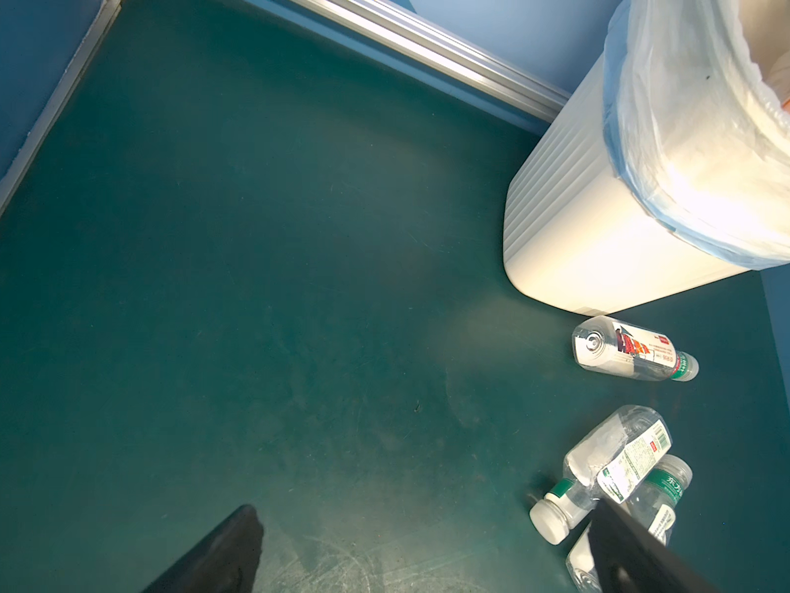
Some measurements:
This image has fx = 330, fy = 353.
(1) what's the forward distance to the white printed label seen at x=623, y=474 from the fingertips along the gripper's axis
Round it. Write numbers in words.
Solution: Twenty-one centimetres.
(2) Horizontally speaking, is the white printed label seen at x=623, y=474 right of the tool tip?
Solution: Yes.
